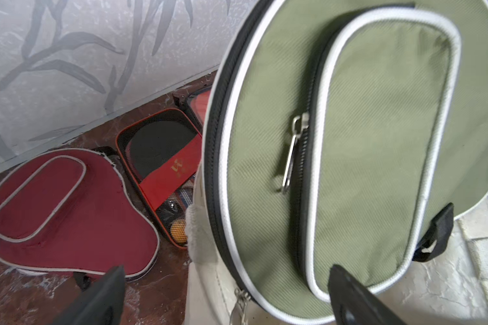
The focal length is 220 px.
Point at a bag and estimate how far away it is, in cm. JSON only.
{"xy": [61, 220], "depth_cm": 35.3}
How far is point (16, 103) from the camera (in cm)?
38.0
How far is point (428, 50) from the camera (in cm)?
12.2
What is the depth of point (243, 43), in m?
0.10
